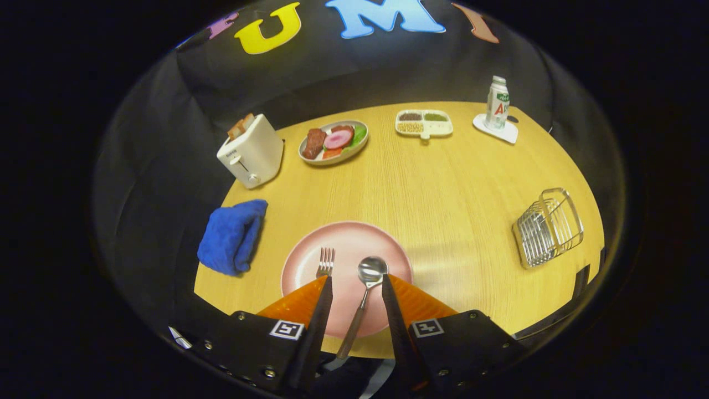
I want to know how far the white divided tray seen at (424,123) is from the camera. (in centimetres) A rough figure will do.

43 centimetres.

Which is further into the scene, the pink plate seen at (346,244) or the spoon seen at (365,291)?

The pink plate.

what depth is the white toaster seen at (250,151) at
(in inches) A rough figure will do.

13 inches.

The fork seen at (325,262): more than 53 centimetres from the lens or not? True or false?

False.

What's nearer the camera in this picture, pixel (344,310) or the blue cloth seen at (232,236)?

Pixel (344,310).

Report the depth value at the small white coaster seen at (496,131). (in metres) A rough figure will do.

0.35 metres.

